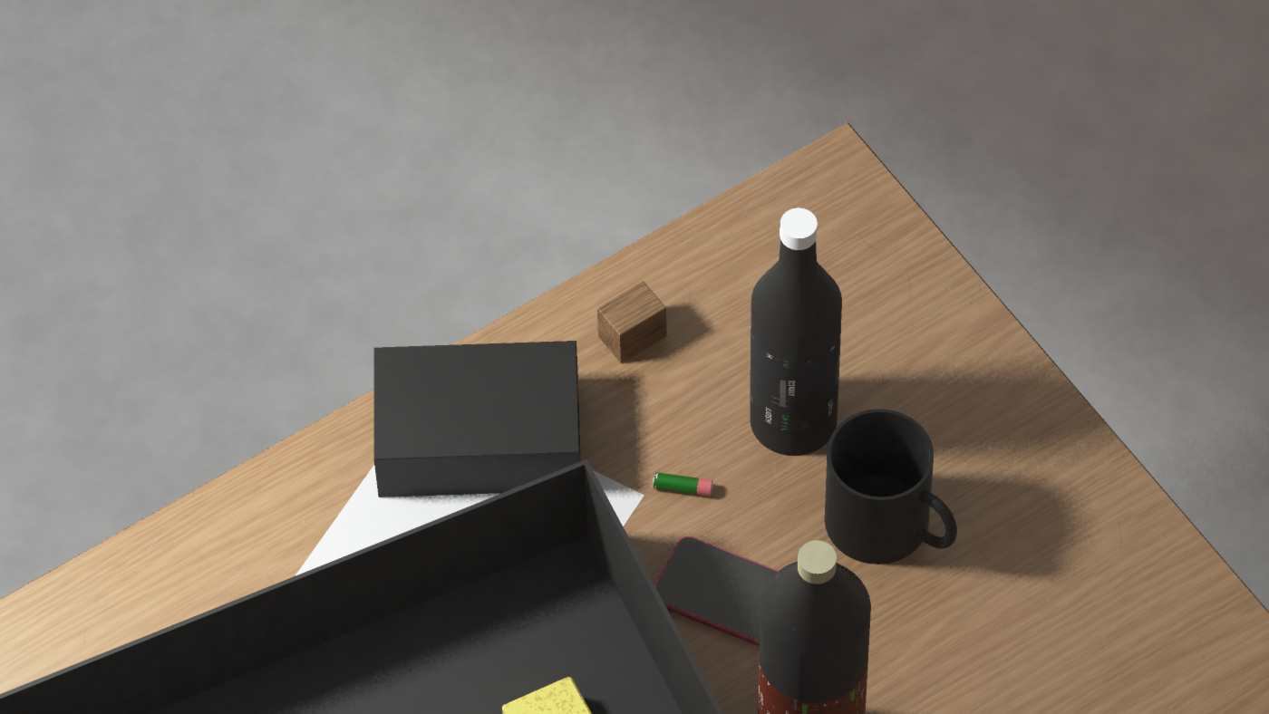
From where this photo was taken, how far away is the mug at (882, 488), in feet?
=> 13.1 feet.
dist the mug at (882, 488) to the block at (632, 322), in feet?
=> 0.9 feet.
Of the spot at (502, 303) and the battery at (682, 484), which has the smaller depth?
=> The battery at (682, 484).
